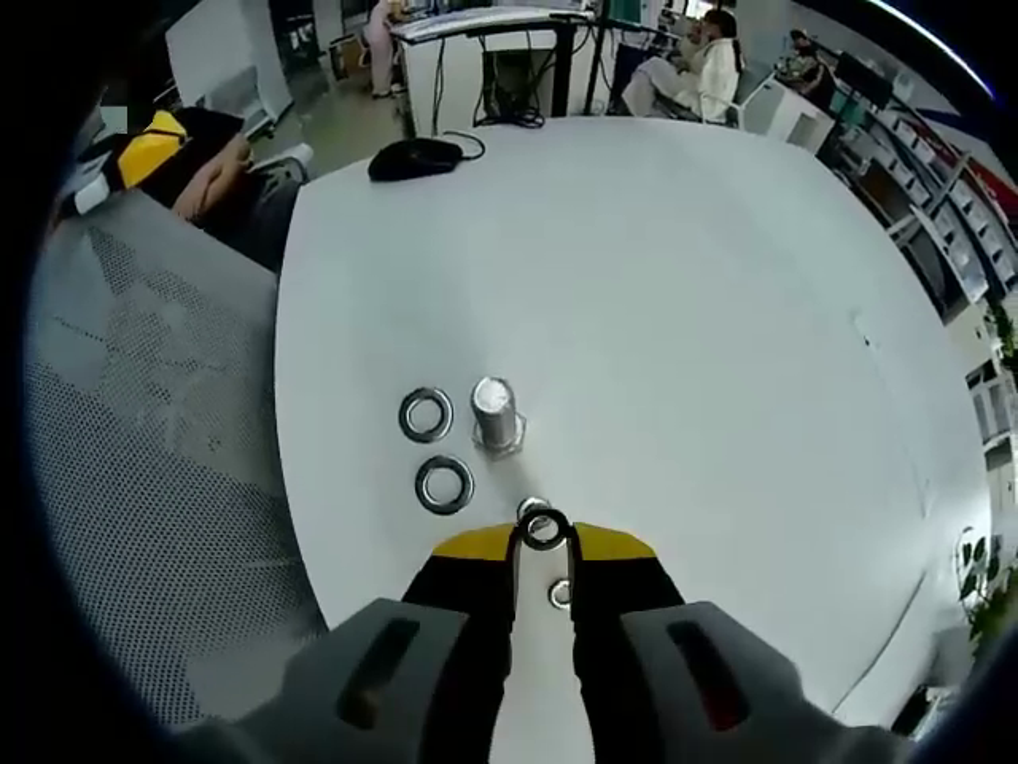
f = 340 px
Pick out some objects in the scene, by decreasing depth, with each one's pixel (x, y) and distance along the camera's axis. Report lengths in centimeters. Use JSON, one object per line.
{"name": "black computer mouse", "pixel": [411, 158], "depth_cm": 29.1}
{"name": "silver metal bolt", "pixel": [500, 428], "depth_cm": 16.0}

